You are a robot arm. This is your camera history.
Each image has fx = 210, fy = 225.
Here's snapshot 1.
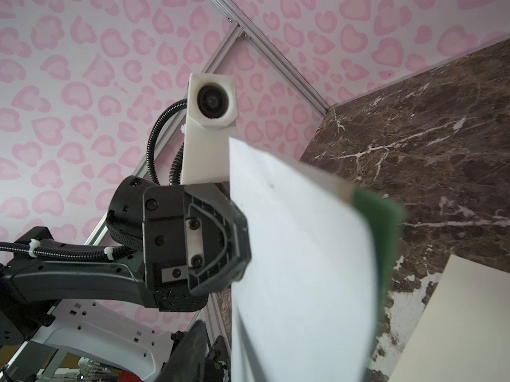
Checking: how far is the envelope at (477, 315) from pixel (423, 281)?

About 5.3 cm

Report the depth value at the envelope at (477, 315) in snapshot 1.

About 21.3 cm

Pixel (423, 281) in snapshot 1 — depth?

About 26.3 cm

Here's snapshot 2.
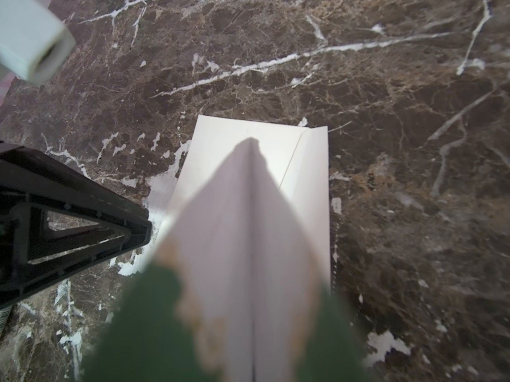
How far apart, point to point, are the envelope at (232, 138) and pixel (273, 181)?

About 5.6 cm

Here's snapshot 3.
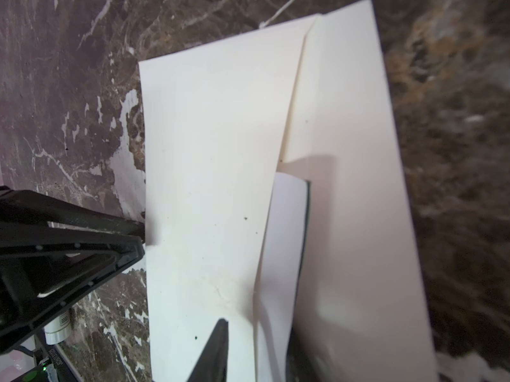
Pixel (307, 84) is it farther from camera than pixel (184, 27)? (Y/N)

N

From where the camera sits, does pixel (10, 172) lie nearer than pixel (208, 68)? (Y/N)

N

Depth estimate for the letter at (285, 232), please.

About 9.4 cm

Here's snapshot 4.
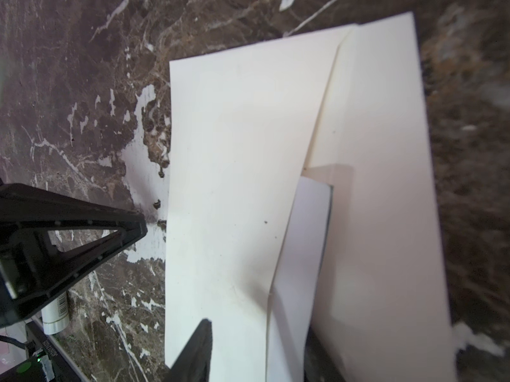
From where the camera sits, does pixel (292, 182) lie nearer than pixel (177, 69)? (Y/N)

Y

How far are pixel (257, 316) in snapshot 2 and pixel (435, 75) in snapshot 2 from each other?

About 19.8 cm

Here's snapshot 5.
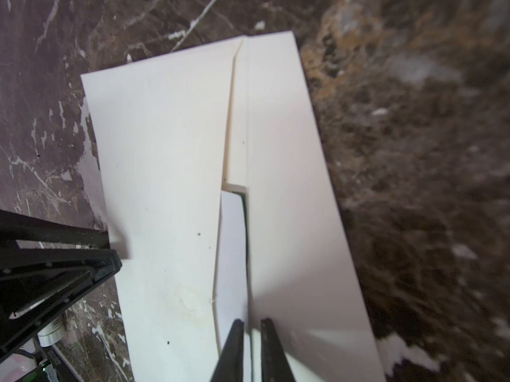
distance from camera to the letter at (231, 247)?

About 9.6 cm

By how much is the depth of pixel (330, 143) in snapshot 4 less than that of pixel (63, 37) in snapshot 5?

5.2 cm

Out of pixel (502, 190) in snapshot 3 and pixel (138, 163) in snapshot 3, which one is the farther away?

Pixel (138, 163) in snapshot 3

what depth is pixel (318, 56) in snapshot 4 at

About 9.4 cm

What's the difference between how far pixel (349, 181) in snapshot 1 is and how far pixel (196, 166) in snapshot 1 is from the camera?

About 31.3 cm

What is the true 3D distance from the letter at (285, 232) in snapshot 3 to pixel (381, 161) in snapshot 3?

About 4.5 cm

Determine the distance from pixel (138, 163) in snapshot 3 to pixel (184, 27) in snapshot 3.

About 8.7 cm

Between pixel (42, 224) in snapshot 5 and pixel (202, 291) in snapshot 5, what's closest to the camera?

Pixel (202, 291) in snapshot 5

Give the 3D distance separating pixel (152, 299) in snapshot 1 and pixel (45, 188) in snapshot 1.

About 57.9 cm

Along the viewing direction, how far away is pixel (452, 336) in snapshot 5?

About 6.2 cm

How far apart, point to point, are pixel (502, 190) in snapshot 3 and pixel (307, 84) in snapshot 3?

About 6.4 cm

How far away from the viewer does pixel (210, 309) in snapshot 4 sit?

About 14.3 cm

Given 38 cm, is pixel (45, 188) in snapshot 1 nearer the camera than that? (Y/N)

N

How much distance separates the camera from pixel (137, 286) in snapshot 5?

About 14.8 cm

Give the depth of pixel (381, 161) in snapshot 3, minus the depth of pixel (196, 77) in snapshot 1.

-7.6 cm

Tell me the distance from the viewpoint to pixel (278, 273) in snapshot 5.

About 8.6 cm

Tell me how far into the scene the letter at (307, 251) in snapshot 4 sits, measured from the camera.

About 10.5 cm

